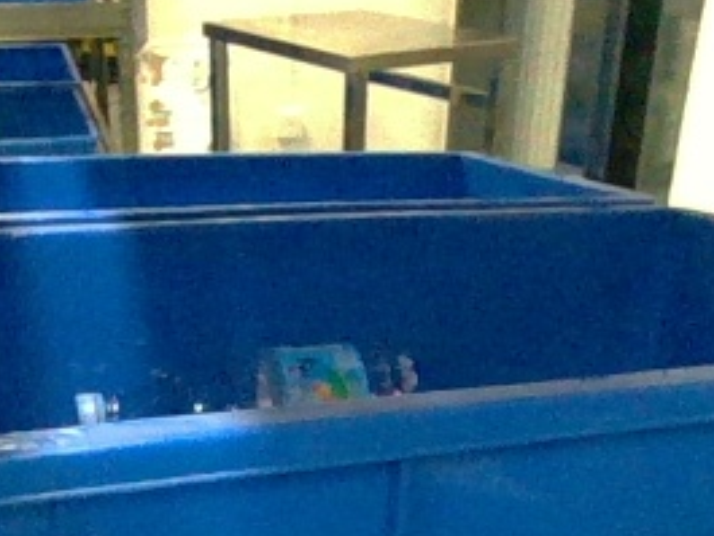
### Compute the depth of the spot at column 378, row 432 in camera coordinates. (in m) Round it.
0.30 m

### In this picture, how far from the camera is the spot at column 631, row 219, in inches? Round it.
29 in

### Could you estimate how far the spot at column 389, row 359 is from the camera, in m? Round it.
0.67 m

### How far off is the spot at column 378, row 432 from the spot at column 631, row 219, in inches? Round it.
18 in

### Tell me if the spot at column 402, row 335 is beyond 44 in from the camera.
no

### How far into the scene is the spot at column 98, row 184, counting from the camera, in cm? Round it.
88 cm

